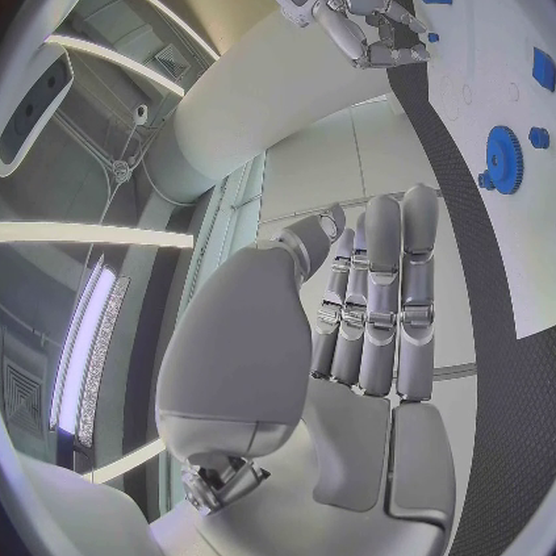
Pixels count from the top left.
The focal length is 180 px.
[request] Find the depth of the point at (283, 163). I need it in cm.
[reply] 159.3 centimeters
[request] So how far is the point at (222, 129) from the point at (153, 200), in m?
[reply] 0.990 meters
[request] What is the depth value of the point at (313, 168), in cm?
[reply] 136.6 centimeters
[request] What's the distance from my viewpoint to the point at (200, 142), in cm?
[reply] 122.2 centimeters
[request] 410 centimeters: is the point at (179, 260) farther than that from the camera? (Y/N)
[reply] N
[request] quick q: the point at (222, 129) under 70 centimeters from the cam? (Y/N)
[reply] N
